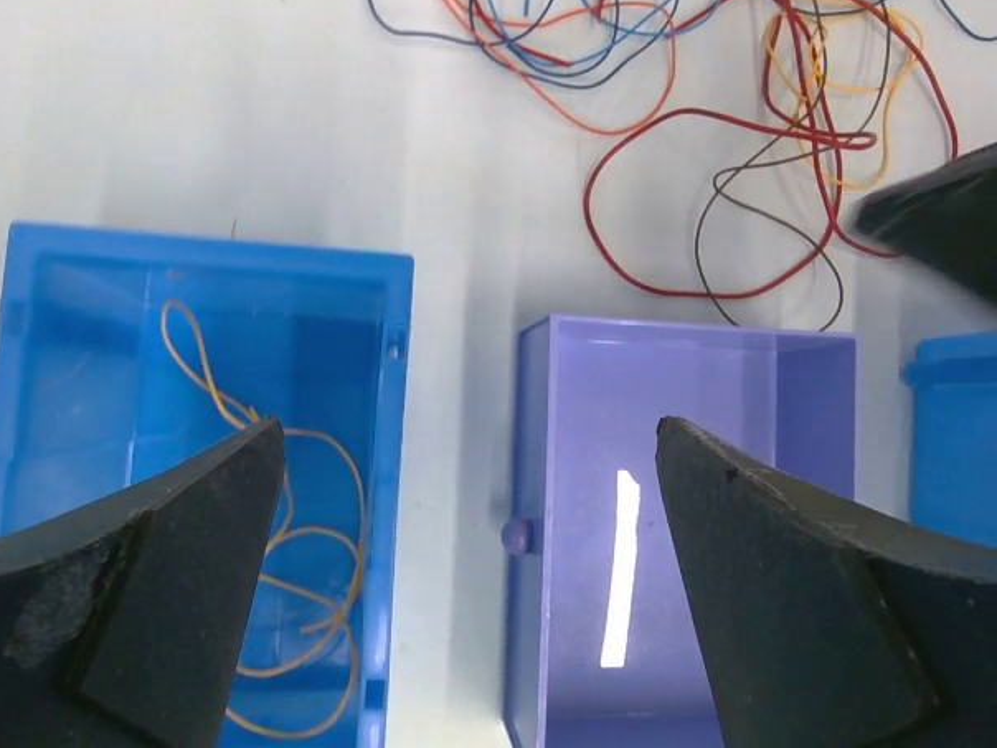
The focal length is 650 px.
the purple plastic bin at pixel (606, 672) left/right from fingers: right: 78 millimeters
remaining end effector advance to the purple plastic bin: 13 millimeters
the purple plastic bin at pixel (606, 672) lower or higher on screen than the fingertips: lower
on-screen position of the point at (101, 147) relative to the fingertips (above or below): above
